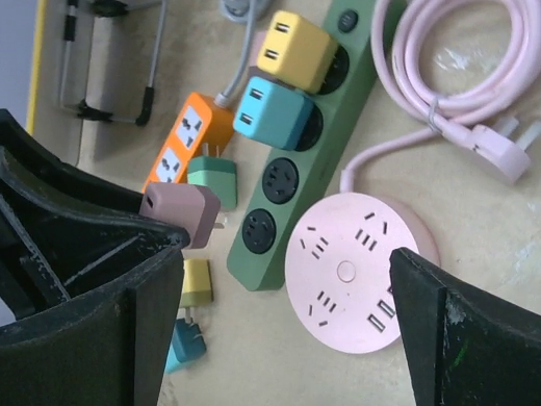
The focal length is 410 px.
Operator: Treated as a south-up map, would the plug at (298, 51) lie to the north of the round pink socket?
Robot: no
Operator: If you scatter-plot the objects' pixel coordinates on matplotlib's default y-up axes without inverting them, which of the round pink socket or the plug is plotted lower?
Robot: the plug
